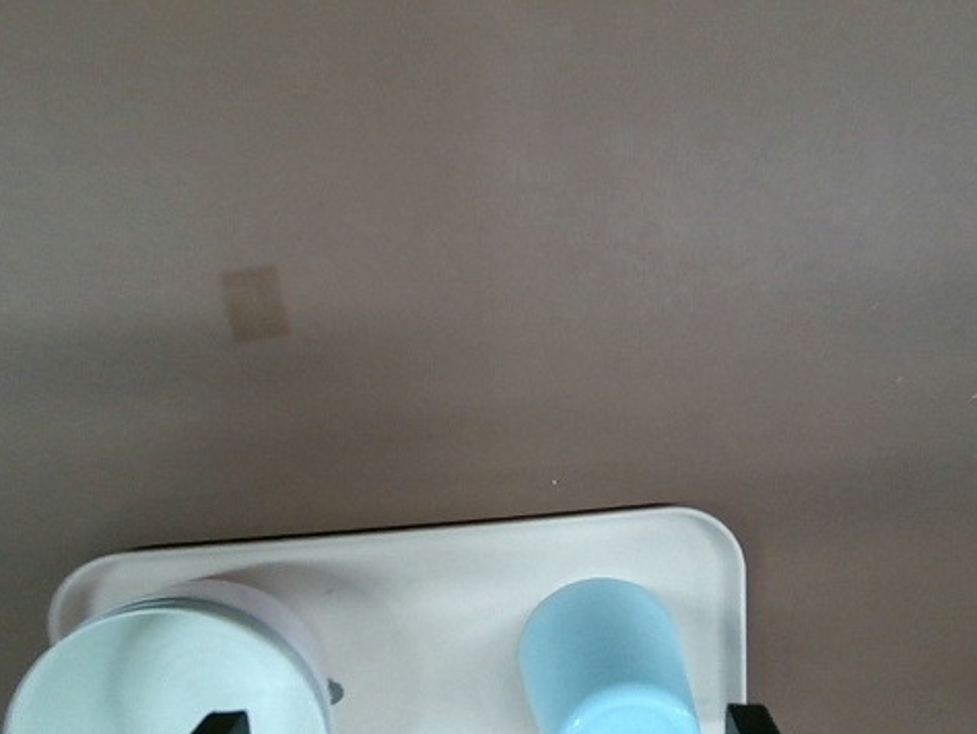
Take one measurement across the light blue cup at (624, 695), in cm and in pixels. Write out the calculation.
Actual size ≈ 6.1 cm
Edges: (536, 717), (686, 680)
Apparent size = √((686 - 536)² + (717 - 680)²) = 154 px
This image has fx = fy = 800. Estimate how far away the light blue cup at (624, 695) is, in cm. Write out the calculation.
Distance from the camera = focal length × actual size / apparent size = 800 × 6.1 / 154 = 31.7 cm
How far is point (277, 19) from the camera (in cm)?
31.9
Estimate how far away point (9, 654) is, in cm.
35.6
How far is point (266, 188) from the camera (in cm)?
33.0
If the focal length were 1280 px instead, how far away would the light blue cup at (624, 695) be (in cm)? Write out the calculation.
Distance from the camera = focal length × actual size / apparent size = 1280 × 6.1 / 154 = 50.7 cm
